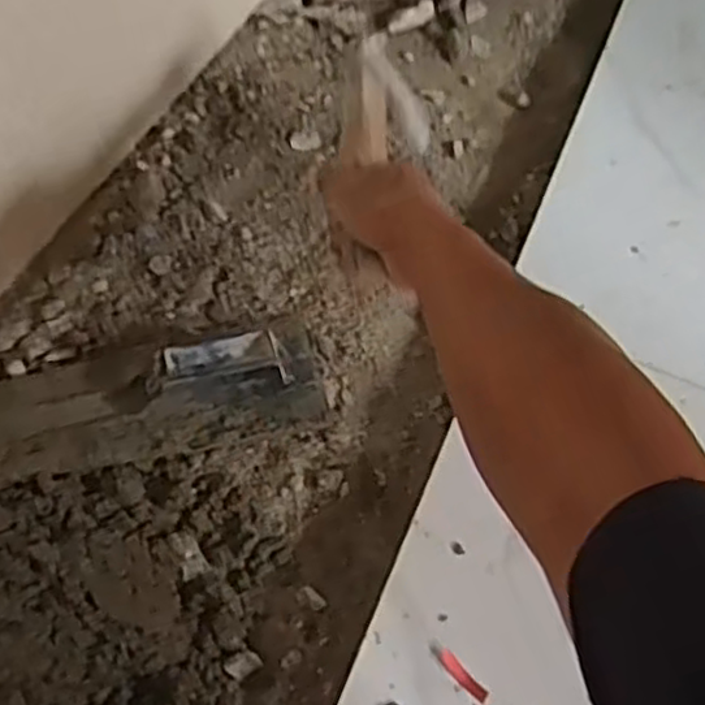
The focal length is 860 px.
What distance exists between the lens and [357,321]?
76.5 cm

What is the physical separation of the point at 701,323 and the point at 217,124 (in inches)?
19.82

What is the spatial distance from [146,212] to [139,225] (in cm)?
1.6

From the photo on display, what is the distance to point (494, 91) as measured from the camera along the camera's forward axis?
93.6 centimetres

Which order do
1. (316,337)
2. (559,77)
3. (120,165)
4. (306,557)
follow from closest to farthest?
(306,557) → (316,337) → (120,165) → (559,77)

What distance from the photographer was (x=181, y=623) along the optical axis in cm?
61.6

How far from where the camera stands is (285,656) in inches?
25.00

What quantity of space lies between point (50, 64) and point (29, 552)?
0.399m

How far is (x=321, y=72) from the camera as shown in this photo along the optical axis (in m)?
0.930

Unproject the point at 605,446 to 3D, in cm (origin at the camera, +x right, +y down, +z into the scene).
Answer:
(9.4, 3.5, 31.7)

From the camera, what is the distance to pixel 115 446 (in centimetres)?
66.7

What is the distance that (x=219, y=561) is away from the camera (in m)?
0.662

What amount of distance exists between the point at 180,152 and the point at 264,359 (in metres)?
0.276

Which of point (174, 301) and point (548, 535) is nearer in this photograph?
point (548, 535)

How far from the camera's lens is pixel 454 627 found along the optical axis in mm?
603

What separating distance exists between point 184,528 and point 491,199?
43.8 centimetres

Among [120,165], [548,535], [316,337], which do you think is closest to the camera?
[548,535]

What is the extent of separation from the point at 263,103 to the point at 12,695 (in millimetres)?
603

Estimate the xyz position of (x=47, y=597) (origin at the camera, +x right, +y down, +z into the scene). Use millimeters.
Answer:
(-218, 175, 605)

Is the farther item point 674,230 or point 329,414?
point 674,230

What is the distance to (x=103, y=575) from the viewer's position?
60.6cm

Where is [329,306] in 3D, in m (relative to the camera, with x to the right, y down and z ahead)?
(-0.021, -0.041, 0.771)

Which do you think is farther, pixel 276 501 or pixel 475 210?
pixel 475 210
